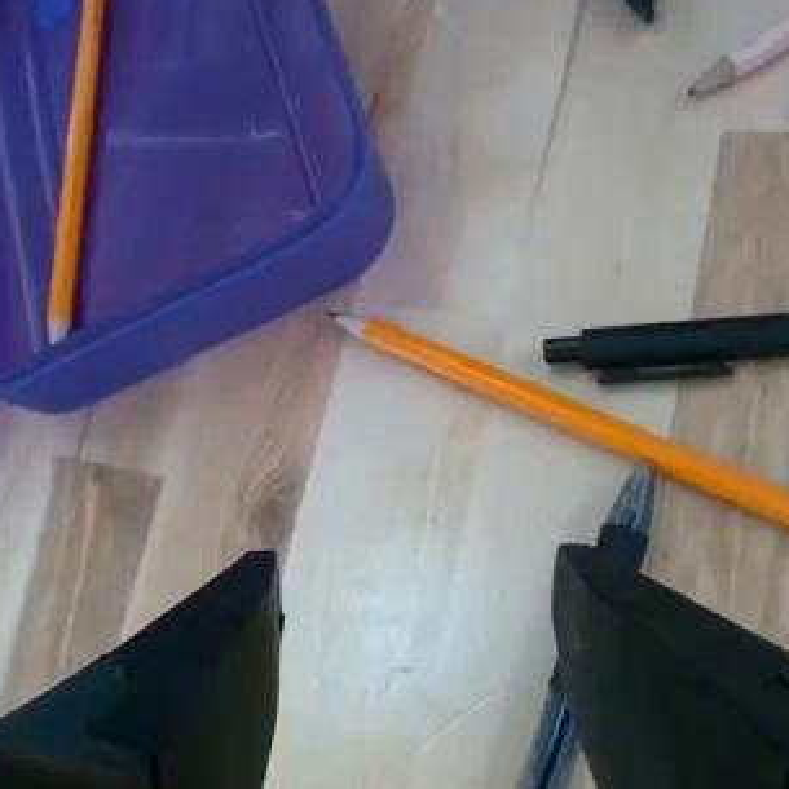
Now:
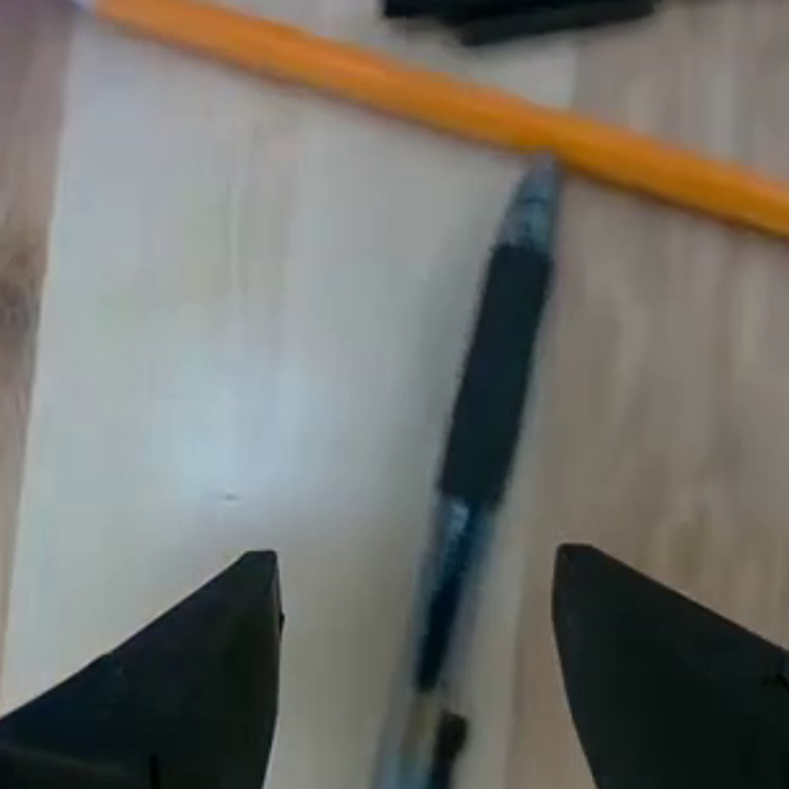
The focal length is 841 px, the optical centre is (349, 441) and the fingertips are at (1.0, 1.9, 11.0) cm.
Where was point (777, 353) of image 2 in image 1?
out of view
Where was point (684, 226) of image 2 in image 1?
[745, 523]
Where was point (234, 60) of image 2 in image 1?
[444, 378]
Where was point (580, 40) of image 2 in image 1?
[679, 390]
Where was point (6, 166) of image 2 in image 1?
[287, 427]
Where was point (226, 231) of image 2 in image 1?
[426, 488]
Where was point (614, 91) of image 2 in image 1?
[701, 427]
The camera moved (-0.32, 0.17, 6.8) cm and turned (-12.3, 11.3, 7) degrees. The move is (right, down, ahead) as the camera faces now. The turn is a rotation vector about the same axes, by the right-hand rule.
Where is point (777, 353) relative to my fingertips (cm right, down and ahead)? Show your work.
Same point in image 1: out of view, so can't triangulate
Estimated depth ~ 13.0 cm
Right of the camera = (x - centre x) * depth / focal length = (777 - 349) * 13.0 / 841 = 6.6 cm
Down from the camera = (y - centre y) * depth / focal length = (353 - 441) * 13.0 / 841 = -1.4 cm
Offset = (right, down, depth) - fingertips = (6.6, -1.4, 13.0) - (1.0, 1.9, 11.0) = (5.6, -3.3, 2.0) cm
Would the fingertips close on that exact spot? no
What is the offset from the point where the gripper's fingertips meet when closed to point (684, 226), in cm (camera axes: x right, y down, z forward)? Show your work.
Same point in image 1: (745, 523)
Lens distortion: small
Corrected for the turn = (745, 523) rotated by (12.3, -11.3, -7) degrees = (555, 306)
Parallax in x = 555 - 684 = -129 px
Pixels from centre = 555 - 349 = 206 px
Depth = (focal length * move right - pixels from centre * move ahead) / parallax = (841 * (-0.32) - 206 * 6.8) / (-129) = (-269.12 - 1400.8) / (-129) = -1669.92 / (-129) = 12.9 cm
Right of the camera = (x - centre x) * depth / focal length = (684 - 349) * 12.9 / 841 = 5.1 cm
Down from the camera = (y - centre y) * depth / focal length = (226 - 441) * 12.9 / 841 = -3.3 cm
Offset = (right, down, depth) - fingertips = (5.1, -3.3, 12.9) - (1.0, 1.9, 11.0) = (4.1, -5.2, 1.9) cm
Would the fingertips close on that exact spot? no
